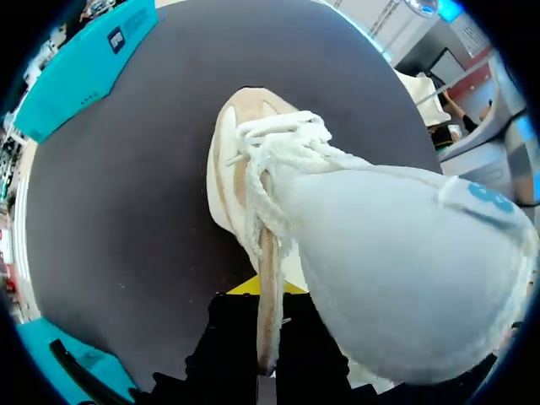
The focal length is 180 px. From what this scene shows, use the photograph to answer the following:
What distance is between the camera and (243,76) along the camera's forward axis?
0.649 feet

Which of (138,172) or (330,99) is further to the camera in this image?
(330,99)

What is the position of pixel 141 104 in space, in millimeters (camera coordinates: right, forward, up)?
(-177, 170, 143)

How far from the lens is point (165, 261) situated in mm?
151

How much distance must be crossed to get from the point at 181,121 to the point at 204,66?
0.113m

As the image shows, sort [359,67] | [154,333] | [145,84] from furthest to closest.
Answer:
[359,67] > [145,84] > [154,333]

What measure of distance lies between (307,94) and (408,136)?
0.209m

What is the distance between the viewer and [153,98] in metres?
0.174

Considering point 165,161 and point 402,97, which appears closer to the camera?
point 165,161

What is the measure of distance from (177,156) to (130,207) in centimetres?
7.8

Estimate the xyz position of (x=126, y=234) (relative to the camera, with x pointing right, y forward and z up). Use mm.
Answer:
(-154, 147, -31)

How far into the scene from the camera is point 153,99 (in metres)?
0.174

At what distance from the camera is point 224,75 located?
194mm

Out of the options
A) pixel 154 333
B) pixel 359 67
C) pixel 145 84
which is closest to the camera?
pixel 154 333

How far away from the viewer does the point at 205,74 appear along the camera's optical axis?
191mm

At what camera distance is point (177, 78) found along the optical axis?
184 mm

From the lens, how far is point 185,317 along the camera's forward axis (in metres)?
0.144

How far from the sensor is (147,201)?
0.157 m

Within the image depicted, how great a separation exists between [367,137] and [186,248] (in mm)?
266

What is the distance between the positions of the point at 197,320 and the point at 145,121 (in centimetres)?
24.0

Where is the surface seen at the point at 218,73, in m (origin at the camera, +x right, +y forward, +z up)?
(-0.071, 0.193, 0.188)

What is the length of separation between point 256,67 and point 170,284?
0.302m

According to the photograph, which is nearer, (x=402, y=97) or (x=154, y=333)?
(x=154, y=333)
